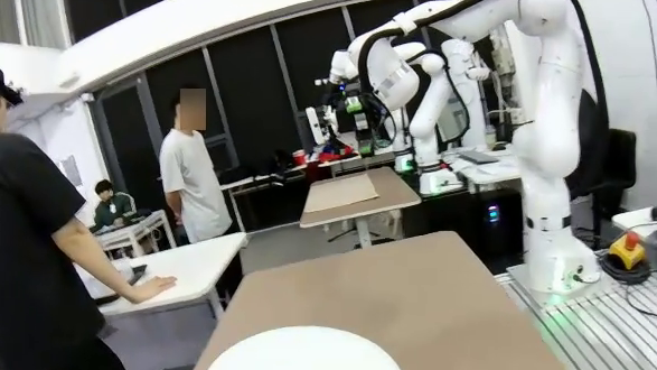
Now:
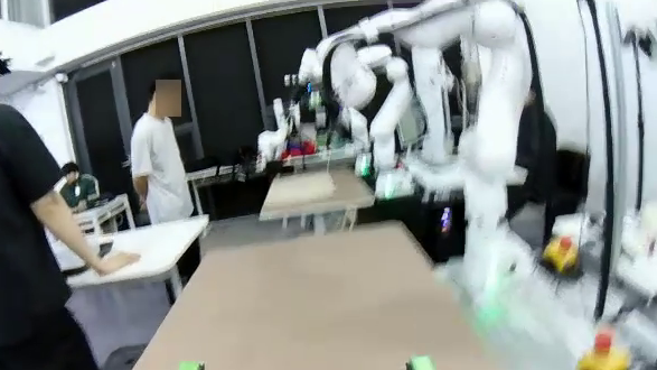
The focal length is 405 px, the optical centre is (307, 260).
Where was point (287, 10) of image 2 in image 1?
[309, 12]
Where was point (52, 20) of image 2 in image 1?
[72, 42]
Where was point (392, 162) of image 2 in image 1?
[435, 159]
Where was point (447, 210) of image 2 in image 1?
[493, 205]
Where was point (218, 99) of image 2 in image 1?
[249, 107]
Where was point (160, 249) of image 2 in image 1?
[196, 271]
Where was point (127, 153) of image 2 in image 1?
[160, 167]
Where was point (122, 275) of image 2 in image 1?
[157, 301]
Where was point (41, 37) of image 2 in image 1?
[63, 59]
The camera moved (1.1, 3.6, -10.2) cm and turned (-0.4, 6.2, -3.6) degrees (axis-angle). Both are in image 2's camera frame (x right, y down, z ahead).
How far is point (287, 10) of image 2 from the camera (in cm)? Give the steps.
Match in image 1: (309, 12)
Lens distortion: too large to triangulate
Estimated depth ~ 435.5 cm
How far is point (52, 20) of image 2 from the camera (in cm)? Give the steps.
Match in image 1: (72, 42)
Lens distortion: too large to triangulate
Estimated depth ~ 391.6 cm
